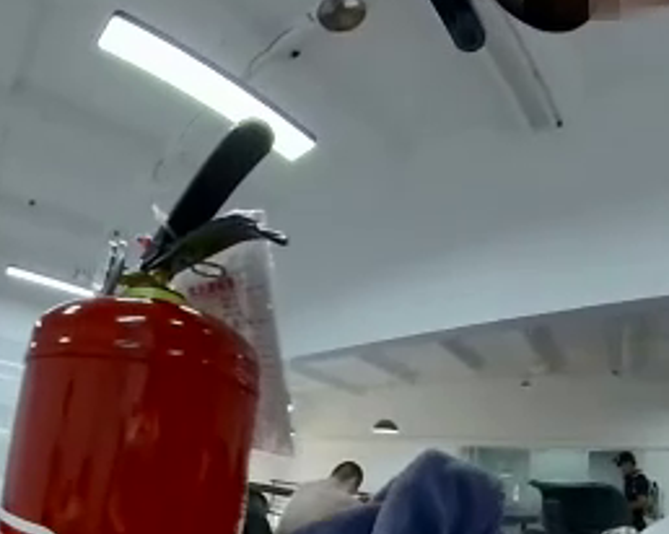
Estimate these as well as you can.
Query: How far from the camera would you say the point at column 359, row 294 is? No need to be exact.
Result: About 344cm from the camera.
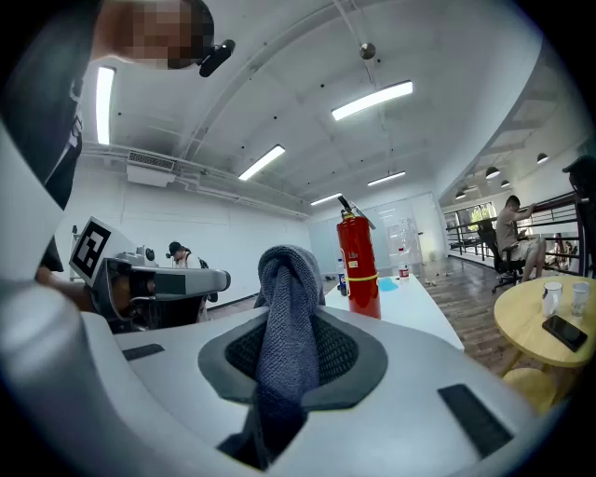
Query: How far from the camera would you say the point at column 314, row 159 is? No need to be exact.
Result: About 393cm from the camera.
